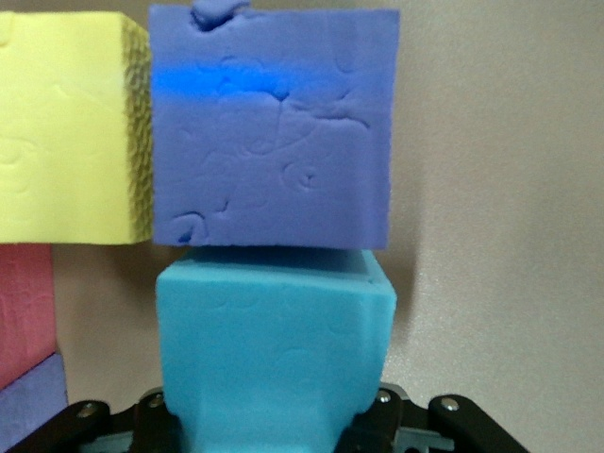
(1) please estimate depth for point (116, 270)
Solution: 0.160 metres
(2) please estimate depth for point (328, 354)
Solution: 0.092 metres
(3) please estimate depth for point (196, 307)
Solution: 0.090 metres
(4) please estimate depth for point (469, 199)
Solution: 0.148 metres
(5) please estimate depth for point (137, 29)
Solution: 0.097 metres
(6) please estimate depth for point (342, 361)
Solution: 0.092 metres
